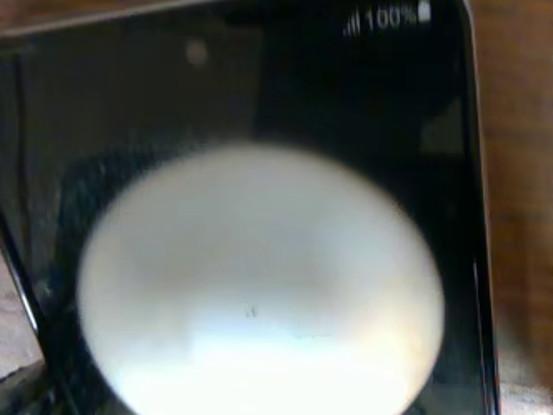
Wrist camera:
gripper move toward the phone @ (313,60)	left: 0.2 cm, then up: 5.8 cm, then back: 0.1 cm
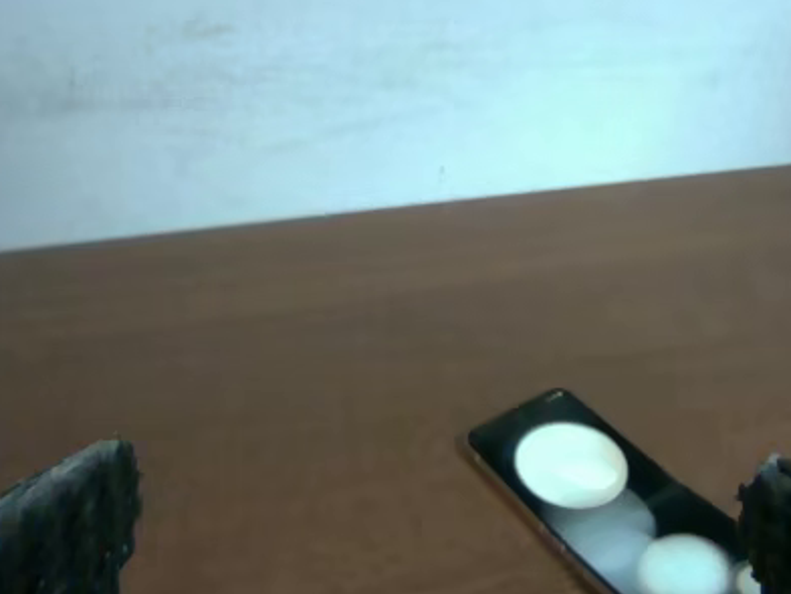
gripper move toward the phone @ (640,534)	right: 8.4 cm, then down: 16.9 cm, then forward: 13.8 cm
